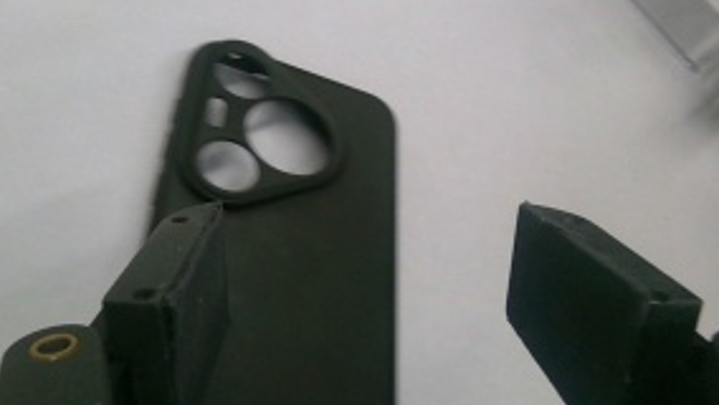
Report the point-to-point distance between the spot at pixel x=651, y=322 and the black phone case at x=310, y=315. Answer in centimeters. Digits only. 10.0
Which is farther from the spot the photo was taken from, the black phone case at x=310, y=315 or the spot at pixel x=456, y=368? spot at pixel x=456, y=368
Need depth of the spot at pixel x=651, y=322 from the camera. Answer in centimeters. Digits only. 7.3
